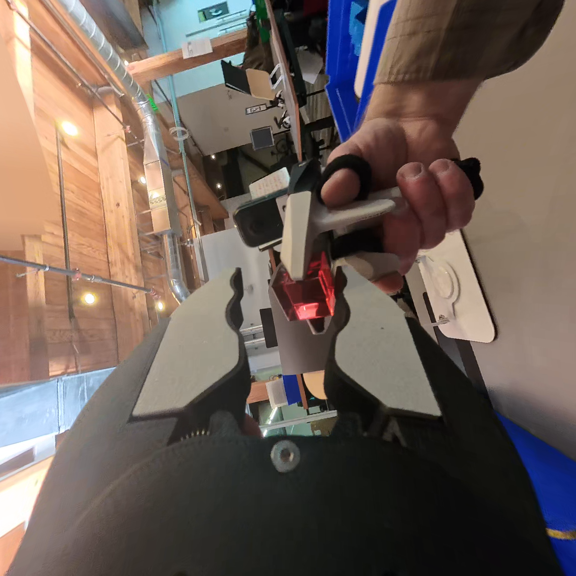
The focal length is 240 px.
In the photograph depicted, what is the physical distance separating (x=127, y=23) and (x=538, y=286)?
17.051 feet

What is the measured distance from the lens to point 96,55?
3.01m

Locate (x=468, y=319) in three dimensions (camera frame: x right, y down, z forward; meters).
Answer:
(0.318, 0.056, 0.426)

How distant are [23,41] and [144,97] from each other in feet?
4.72

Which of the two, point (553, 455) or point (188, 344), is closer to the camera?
point (188, 344)

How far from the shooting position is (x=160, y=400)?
0.06 metres

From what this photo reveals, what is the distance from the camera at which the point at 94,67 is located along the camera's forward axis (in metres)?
3.38

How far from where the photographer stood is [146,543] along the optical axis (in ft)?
0.13

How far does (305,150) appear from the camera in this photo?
9.877 feet

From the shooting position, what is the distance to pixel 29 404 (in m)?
1.31

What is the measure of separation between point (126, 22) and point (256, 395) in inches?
200.30

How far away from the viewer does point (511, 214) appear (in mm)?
302

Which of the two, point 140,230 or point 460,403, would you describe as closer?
point 460,403

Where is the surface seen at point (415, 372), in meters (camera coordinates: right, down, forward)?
(0.037, 0.025, 0.070)

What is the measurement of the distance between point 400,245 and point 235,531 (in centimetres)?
16.0

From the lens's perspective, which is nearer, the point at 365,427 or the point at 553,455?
the point at 365,427

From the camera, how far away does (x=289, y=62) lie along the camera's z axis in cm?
219.7
